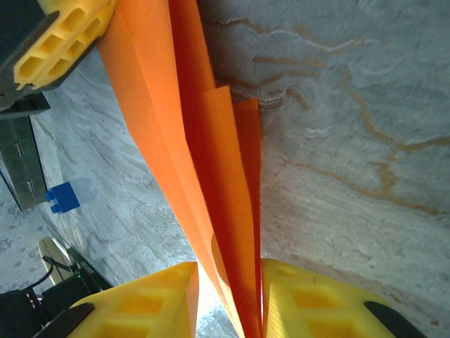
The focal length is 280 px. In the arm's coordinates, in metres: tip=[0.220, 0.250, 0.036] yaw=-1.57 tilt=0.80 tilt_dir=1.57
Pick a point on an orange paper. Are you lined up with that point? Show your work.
Orange paper: at (218, 222)
Spot straight below the gripper: (269, 242)
Gap right in the image ≈ -0.001 m
Gap up in the image ≈ 0.021 m
Image right, in the arm's axes = (cos(yaw), sin(yaw)) = (cos(-1.57), sin(-1.57)) = (0.001, -1.000)
Image up, in the arm's axes = (-sin(yaw), cos(yaw)) = (1.000, 0.001)
Move = gap right * image right + gap up * image up = -0.001 * (0.001, -1.000) + 0.021 * (1.000, 0.001) = (0.021, 0.001) m
Target = tip + move = (0.220, 0.250) + (0.021, 0.001) = (0.241, 0.251) m
Length of the move = sqrt(0.021^2 + 0.001^2) = 0.021 m
Lined up (within 0.02 m)? 0.021 >= 0.02, so no
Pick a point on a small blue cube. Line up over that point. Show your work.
Small blue cube: at (61, 193)
Spot straight below the gripper: (269, 242)
Gap right in the image ≈ -0.274 m
Gap up in the image ≈ -0.081 m (measured parallel to the ground, though from here the point appears above the landing spot)
Image right, in the arm's axes = (cos(yaw), sin(yaw)) = (cos(-1.57), sin(-1.57)) = (0.001, -1.000)
Image up, in the arm's axes = (-sin(yaw), cos(yaw)) = (1.000, 0.001)
Move = gap right * image right + gap up * image up = -0.274 * (0.001, -1.000) + (-0.081) * (1.000, 0.001) = (-0.081, 0.274) m
Target = tip + move = (0.220, 0.250) + (-0.081, 0.274) = (0.139, 0.524) m
Length of the move = sqrt((-0.081)^2 + 0.274^2) = 0.286 m
Lined up before moving (within 0.02 m)? 0.286 >= 0.02, so no
